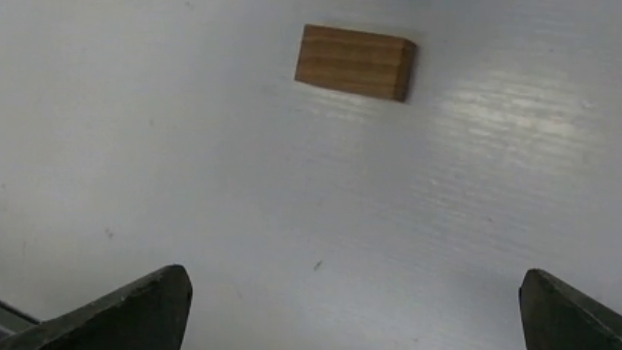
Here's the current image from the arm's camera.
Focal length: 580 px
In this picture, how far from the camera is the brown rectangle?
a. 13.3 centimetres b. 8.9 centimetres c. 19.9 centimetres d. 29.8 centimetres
d. 29.8 centimetres
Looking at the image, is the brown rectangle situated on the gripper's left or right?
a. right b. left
b. left
